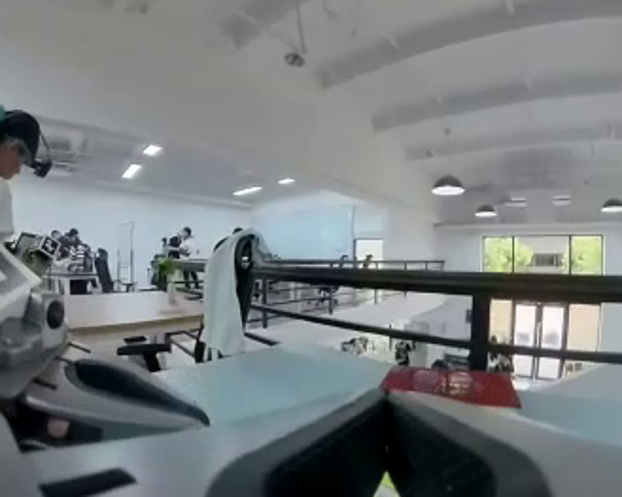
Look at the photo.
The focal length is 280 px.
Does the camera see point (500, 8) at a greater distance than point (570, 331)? No.
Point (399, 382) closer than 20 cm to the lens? No.
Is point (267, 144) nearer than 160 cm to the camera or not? No.
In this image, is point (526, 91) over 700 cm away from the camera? No.
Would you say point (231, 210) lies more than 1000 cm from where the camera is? No.
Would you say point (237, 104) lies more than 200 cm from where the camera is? Yes.
